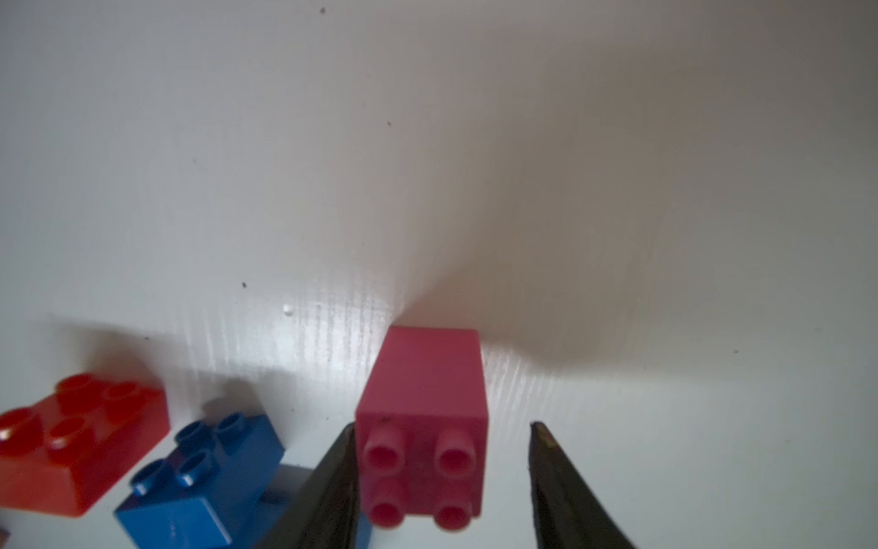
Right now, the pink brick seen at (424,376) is three centimetres from the gripper tips.
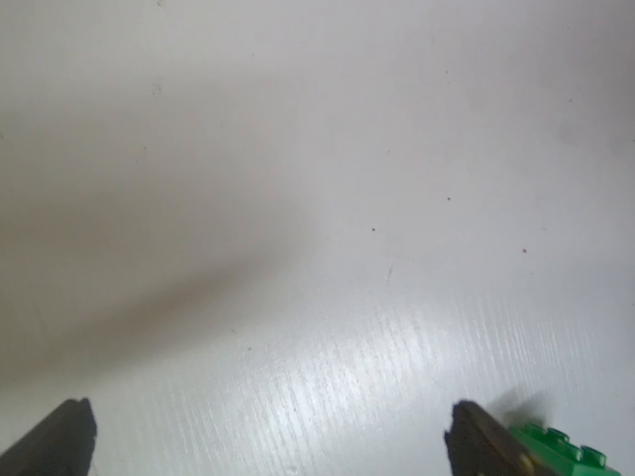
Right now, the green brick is sixteen centimetres from the gripper tips.
